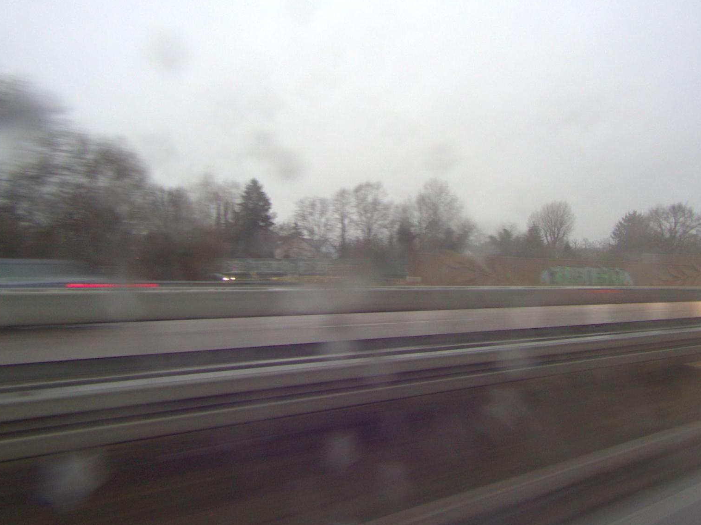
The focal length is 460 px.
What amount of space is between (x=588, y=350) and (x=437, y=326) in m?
1.71

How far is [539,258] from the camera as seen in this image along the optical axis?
155ft

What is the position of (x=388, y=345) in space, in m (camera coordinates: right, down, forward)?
(0.36, 0.75, 4.25)

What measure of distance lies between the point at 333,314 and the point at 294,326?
1.06ft

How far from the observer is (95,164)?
26280 mm

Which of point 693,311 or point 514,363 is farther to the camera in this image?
point 693,311

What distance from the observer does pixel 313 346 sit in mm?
4022

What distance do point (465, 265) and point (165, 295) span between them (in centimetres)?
4247

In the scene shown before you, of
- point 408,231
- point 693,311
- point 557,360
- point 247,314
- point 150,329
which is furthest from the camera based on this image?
point 408,231

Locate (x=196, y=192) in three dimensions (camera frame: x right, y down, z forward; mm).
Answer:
(-13026, -5624, 38166)

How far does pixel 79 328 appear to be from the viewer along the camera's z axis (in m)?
2.56

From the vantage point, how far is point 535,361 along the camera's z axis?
4.37 m

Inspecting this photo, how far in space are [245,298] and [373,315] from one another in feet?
3.95

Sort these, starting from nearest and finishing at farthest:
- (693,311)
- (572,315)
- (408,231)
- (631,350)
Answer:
1. (631,350)
2. (572,315)
3. (693,311)
4. (408,231)

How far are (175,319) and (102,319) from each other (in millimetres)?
412

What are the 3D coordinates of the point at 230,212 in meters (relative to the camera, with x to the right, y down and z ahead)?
(-11.28, -4.50, 42.39)

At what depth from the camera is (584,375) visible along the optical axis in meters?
5.82

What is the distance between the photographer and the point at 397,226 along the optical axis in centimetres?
7860

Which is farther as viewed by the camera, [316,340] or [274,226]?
[274,226]

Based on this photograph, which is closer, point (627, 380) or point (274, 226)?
point (627, 380)

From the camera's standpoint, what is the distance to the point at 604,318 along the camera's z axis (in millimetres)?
6350

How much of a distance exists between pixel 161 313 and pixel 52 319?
0.57 metres

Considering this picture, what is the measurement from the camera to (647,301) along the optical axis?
19.1 ft
